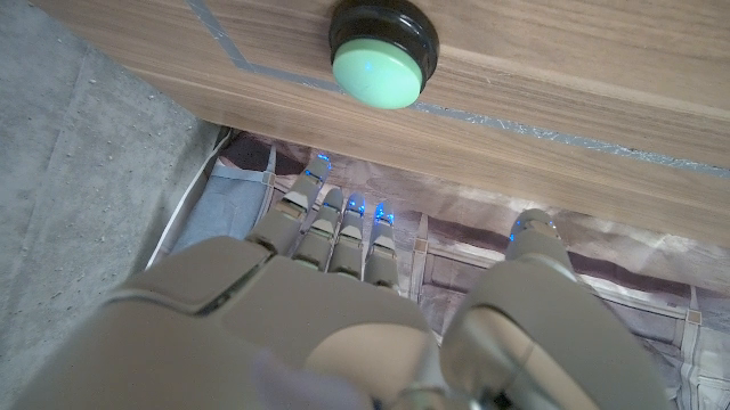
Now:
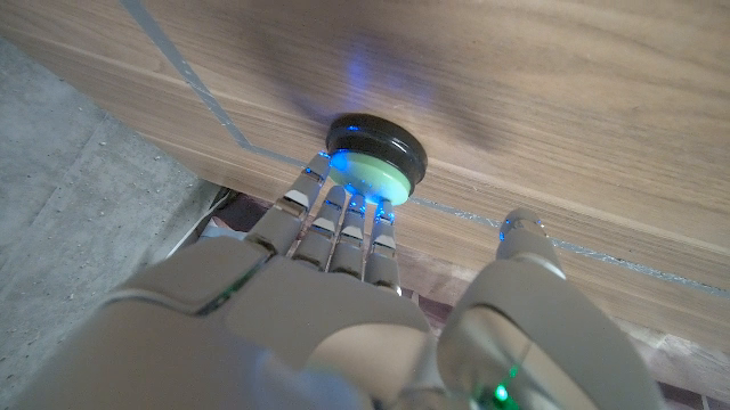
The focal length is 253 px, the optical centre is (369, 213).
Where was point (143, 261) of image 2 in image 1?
[160, 205]
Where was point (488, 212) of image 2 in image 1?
[501, 110]
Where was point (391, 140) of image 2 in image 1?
[402, 18]
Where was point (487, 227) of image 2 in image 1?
[498, 130]
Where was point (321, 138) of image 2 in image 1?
[322, 38]
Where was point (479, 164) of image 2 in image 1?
[495, 45]
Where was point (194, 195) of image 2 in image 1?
[195, 138]
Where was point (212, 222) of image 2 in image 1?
[219, 162]
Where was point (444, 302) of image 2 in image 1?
[452, 220]
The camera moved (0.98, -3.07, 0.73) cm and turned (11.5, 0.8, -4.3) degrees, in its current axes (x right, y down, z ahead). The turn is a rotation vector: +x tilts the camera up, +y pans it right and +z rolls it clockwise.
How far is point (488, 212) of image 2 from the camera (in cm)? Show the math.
In image 1: (501, 110)
Lens distortion: small, but non-square pixels can throw off triangulation
Estimated depth: about 25.4 cm
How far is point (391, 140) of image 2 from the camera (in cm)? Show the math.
In image 1: (402, 18)
Lens distortion: small, but non-square pixels can throw off triangulation
Estimated depth: about 17.3 cm
